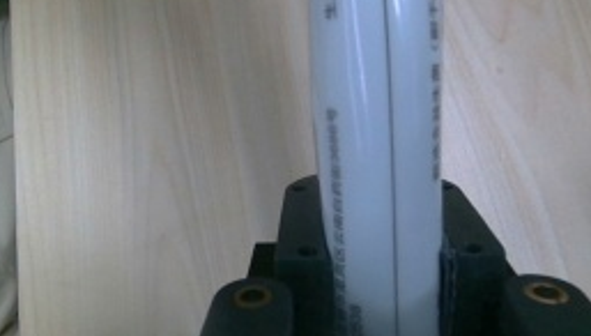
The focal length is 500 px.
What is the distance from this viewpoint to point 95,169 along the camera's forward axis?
23.8 centimetres

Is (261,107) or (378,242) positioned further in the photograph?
(261,107)

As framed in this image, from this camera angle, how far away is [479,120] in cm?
21.5

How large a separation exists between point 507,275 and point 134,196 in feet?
0.614

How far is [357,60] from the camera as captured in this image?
70 millimetres

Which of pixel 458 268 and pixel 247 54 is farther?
pixel 247 54

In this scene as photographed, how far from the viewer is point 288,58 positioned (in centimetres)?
24.0

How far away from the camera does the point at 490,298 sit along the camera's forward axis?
0.250 ft

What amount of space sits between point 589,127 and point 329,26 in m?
0.181

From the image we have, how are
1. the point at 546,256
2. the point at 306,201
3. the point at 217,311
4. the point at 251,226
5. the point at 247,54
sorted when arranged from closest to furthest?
1. the point at 217,311
2. the point at 306,201
3. the point at 546,256
4. the point at 251,226
5. the point at 247,54

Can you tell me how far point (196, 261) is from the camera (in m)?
0.217

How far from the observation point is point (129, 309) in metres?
0.215

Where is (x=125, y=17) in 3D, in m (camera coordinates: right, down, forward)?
(-0.087, -0.077, 0.263)

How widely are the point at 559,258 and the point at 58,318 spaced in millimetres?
211

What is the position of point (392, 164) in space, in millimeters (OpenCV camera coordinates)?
(14, 0, 72)

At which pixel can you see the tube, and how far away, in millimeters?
(378, 118), 71 millimeters

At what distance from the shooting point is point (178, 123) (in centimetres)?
23.9

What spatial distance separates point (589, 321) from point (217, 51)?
214 mm
